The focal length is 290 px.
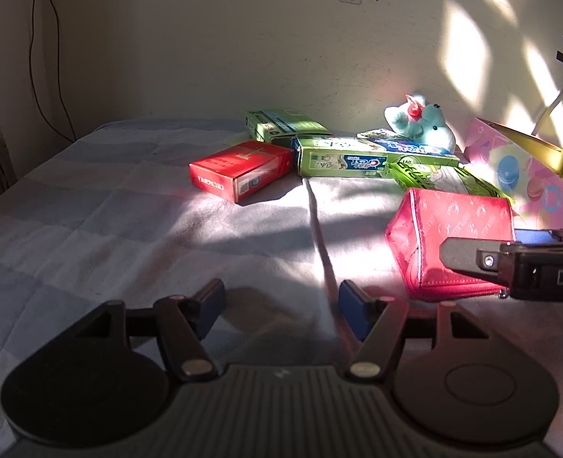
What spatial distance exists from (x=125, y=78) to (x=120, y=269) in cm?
38.5

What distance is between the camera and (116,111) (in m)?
0.417

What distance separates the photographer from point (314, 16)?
0.314 m

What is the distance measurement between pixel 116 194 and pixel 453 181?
1.075 ft

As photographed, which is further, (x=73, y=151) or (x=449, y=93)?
(x=449, y=93)

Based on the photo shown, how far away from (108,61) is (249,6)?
257 millimetres

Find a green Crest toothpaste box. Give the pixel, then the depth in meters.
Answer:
[364, 160], 0.272 meters

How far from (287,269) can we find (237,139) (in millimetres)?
229

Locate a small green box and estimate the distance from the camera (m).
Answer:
[283, 125], 0.314 m

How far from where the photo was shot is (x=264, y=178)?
25.0 cm

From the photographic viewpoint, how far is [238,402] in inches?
1.96

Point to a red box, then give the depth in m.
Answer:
(241, 167), 0.234 m

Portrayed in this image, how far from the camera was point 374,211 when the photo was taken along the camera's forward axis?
234 millimetres

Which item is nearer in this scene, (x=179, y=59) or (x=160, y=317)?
(x=160, y=317)

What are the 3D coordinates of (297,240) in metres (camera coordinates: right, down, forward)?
(0.012, 0.008, 0.201)

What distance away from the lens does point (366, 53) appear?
34.1 cm

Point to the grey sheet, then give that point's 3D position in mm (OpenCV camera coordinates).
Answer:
[134, 217], at (-120, -9, 212)

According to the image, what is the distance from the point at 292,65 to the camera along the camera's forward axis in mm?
365

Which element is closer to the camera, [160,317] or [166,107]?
[160,317]

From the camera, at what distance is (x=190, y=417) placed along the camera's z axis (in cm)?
4.5

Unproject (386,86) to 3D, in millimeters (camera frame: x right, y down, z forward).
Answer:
(158, -212, 368)
